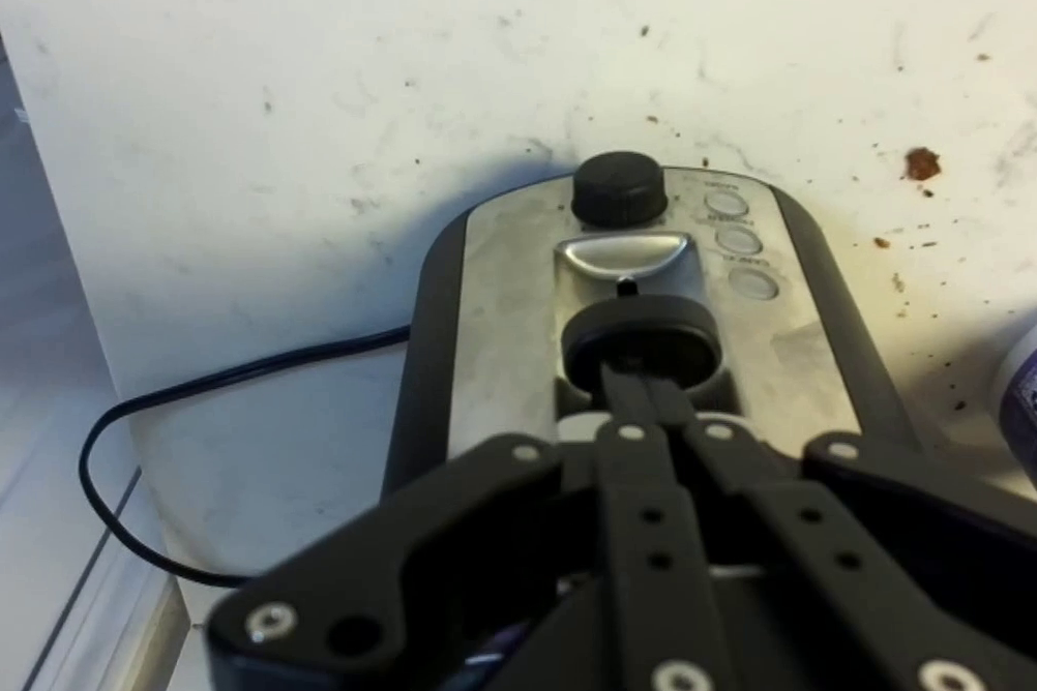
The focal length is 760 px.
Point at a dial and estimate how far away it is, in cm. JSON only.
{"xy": [619, 189], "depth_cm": 21.4}
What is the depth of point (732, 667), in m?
0.07
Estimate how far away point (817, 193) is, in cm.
26.8
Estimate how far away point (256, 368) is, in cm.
33.7
